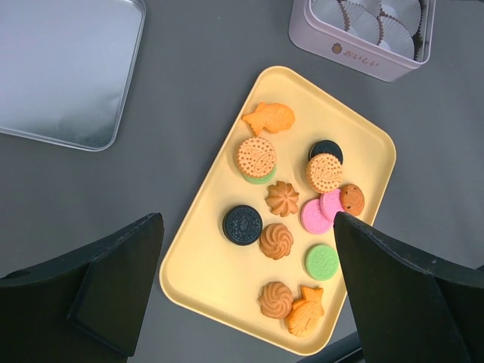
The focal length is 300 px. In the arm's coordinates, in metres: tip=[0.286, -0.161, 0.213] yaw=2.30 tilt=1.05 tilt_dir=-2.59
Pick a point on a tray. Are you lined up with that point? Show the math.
Tray: at (212, 276)
Spot straight below the gripper: (200, 225)
Gap right in the image ≈ 0.015 m
Gap up in the image ≈ -0.057 m
Image right, in the arm's axes = (cos(yaw), sin(yaw)) = (cos(2.30), sin(2.30)) = (-0.666, 0.746)
Image up, in the arm's axes = (-sin(yaw), cos(yaw)) = (-0.746, -0.666)
Move = gap right × image right + gap up × image up = 0.015 × (-0.666, 0.746) + (-0.057) × (-0.746, -0.666) = (0.033, 0.049) m
Target = tip + move = (0.286, -0.161) + (0.033, 0.049) = (0.319, -0.112) m
Distance to move = √(0.033² + 0.049²) = 0.059 m
Lined up (within 0.02 m)? 0.059 ≥ 0.02, so no
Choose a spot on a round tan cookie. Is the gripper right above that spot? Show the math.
Round tan cookie: at (325, 168)
Spot straight below the gripper: (200, 225)
Gap right in the image ≈ 0.145 m
Gap up in the image ≈ 0.068 m
Image right, in the arm's axes = (cos(yaw), sin(yaw)) = (cos(2.30), sin(2.30)) = (-0.666, 0.746)
Image up, in the arm's axes = (-sin(yaw), cos(yaw)) = (-0.746, -0.666)
Move = gap right × image right + gap up × image up = 0.145 × (-0.666, 0.746) + 0.068 × (-0.746, -0.666) = (-0.147, 0.063) m
Target = tip + move = (0.286, -0.161) + (-0.147, 0.063) = (0.139, -0.098) m
Distance to move = √((-0.147)² + 0.063²) = 0.160 m
Lined up (within 0.02 m)? 0.160 ≥ 0.02, so no
